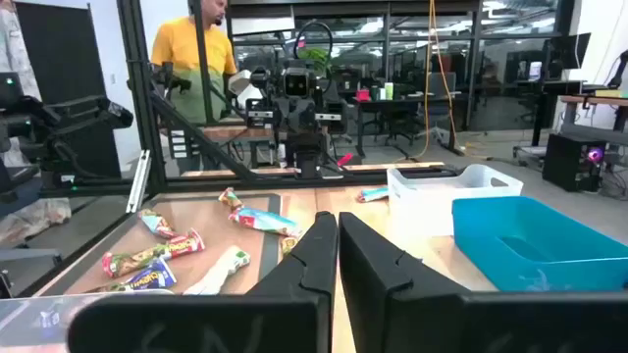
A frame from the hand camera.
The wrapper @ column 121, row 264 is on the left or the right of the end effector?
left
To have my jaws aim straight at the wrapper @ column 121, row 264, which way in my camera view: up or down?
down
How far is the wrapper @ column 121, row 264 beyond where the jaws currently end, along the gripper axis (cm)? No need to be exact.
approx. 27 cm
